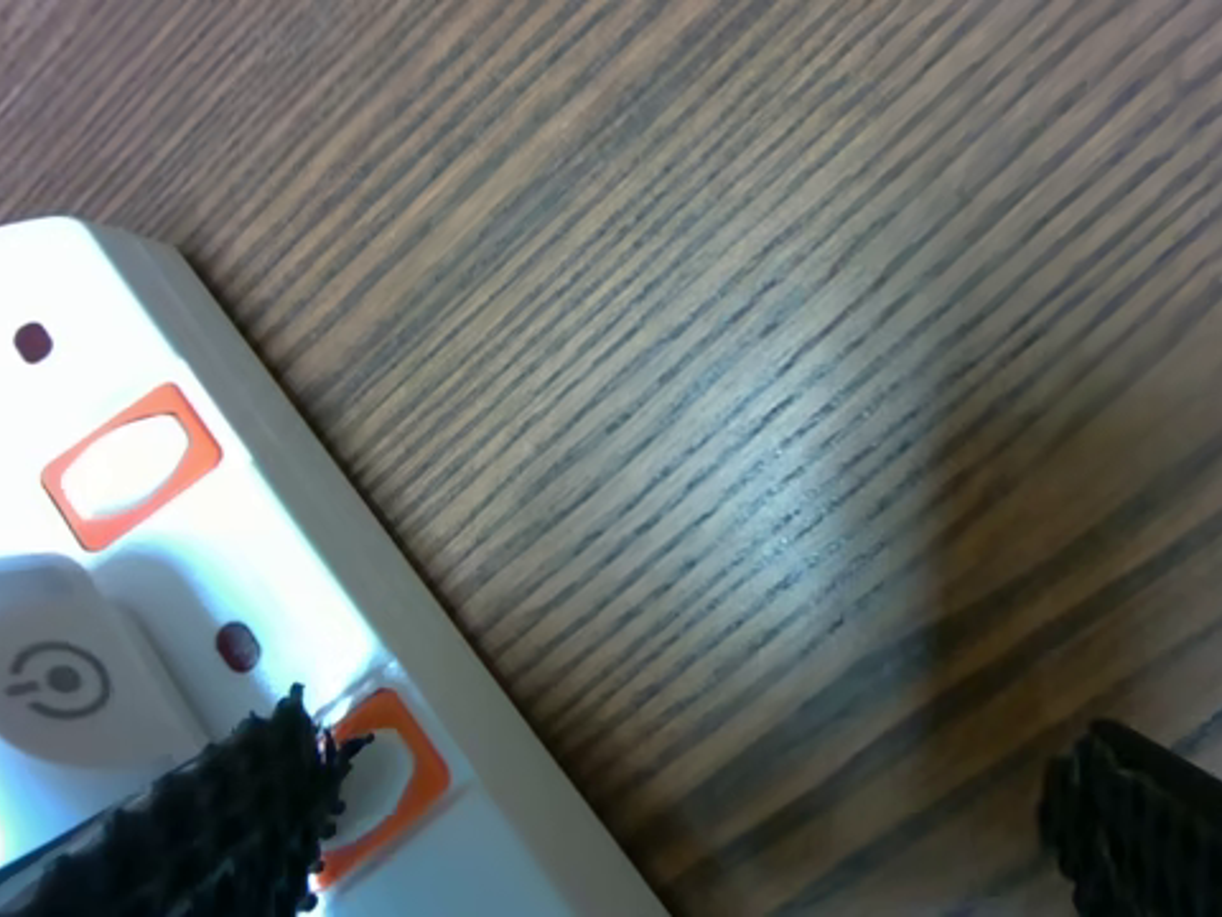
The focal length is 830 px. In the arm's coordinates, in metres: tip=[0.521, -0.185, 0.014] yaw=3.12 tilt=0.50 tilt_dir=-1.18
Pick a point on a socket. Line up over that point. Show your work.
Socket: at (62, 666)
Going straight down, the gripper lands at: (749, 707)
Error right in the picture ≈ -0.066 m
Error up in the picture ≈ 0.012 m
Picture right, in the arm's axes = (cos(yaw), sin(yaw)) = (cos(3.12), sin(3.12)) = (-1.000, 0.022)
Picture up, in the arm's axes = (-sin(yaw), cos(yaw)) = (-0.022, -1.000)
Move = error right * picture right + error up * picture up = -0.066 * (-1.000, 0.022) + 0.012 * (-0.022, -1.000) = (0.066, -0.013) m
New position = tip + move = (0.521, -0.185) + (0.066, -0.013) = (0.587, -0.198) m
Length of the move = sqrt(0.066^2 + (-0.013)^2) = 0.067 m
Lined up before the move (within 0.02 m)? 0.067 >= 0.02, so no
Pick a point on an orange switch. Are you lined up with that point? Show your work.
Orange switch: at (388, 762)
Going straight down, the gripper lands at: (749, 707)
Error right in the picture ≈ -0.043 m
Error up in the picture ≈ -0.005 m
Picture right, in the arm's axes = (cos(yaw), sin(yaw)) = (cos(3.12), sin(3.12)) = (-1.000, 0.022)
Picture up, in the arm's axes = (-sin(yaw), cos(yaw)) = (-0.022, -1.000)
Move = error right * picture right + error up * picture up = -0.043 * (-1.000, 0.022) + (-0.005) * (-0.022, -1.000) = (0.043, 0.004) m
New position = tip + move = (0.521, -0.185) + (0.043, 0.004) = (0.564, -0.181) m
Length of the move = sqrt(0.043^2 + 0.004^2) = 0.043 m
Lined up (within 0.02 m)? 0.043 >= 0.02, so no
